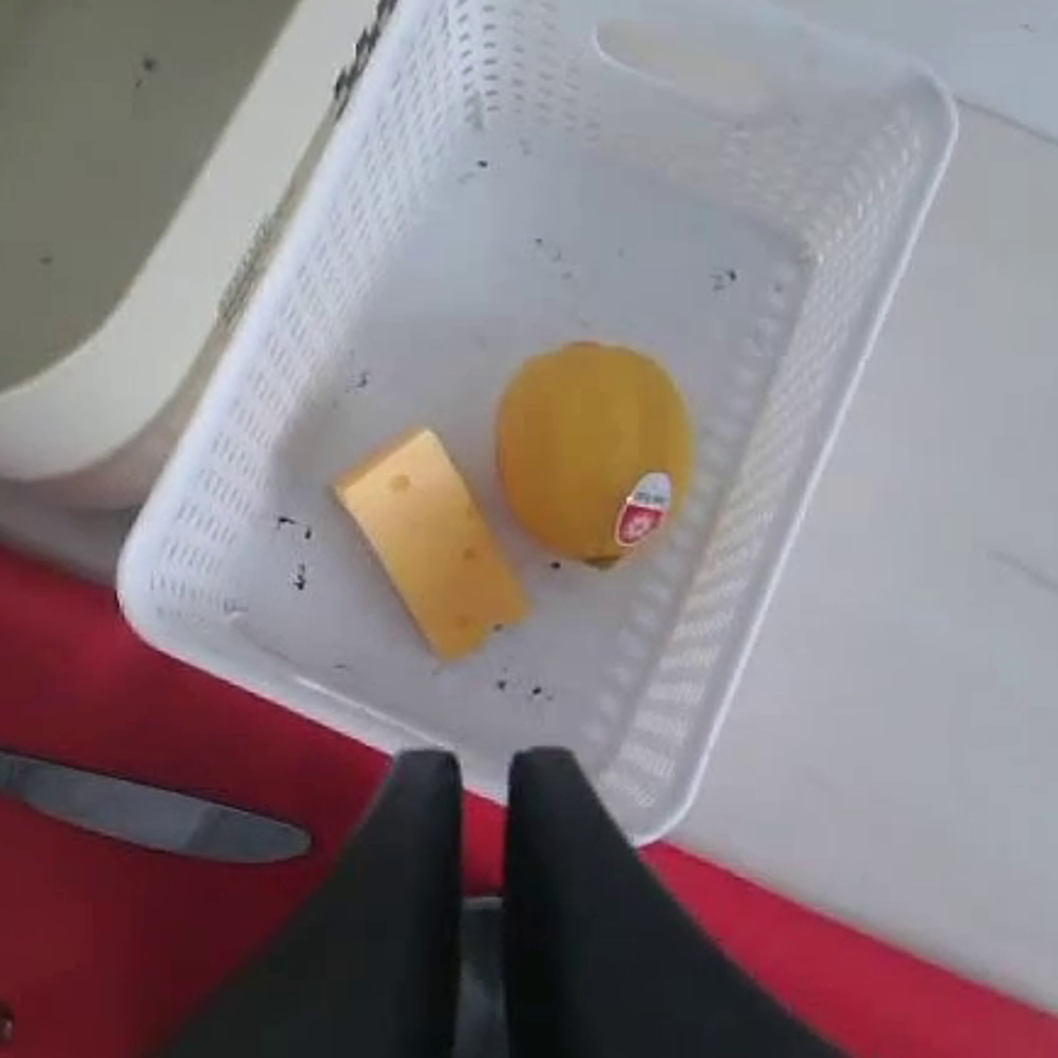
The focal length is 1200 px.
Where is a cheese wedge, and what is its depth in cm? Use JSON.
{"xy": [427, 544], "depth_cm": 35.0}
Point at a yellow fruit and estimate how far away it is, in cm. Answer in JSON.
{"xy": [593, 449], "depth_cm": 32.8}
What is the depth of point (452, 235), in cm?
39.7
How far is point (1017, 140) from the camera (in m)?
0.405
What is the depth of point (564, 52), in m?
0.361
